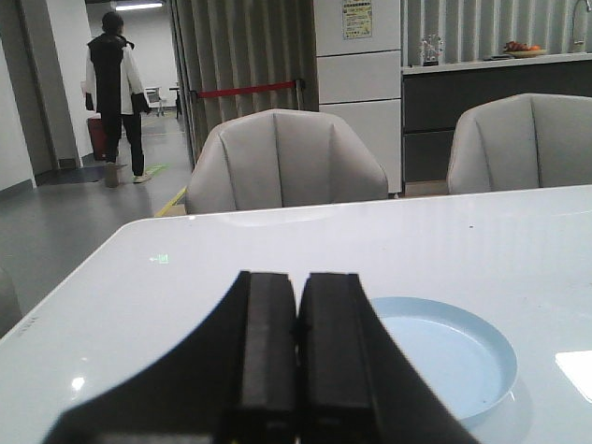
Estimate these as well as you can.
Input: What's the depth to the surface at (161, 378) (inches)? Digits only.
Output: 3.0
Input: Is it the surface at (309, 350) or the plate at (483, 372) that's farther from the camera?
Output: plate at (483, 372)
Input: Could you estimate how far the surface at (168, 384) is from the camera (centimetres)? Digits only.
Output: 7.4
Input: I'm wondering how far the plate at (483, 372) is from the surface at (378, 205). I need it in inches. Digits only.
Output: 20.2
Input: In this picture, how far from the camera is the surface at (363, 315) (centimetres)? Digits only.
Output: 9.8
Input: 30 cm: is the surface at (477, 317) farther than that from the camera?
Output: Yes
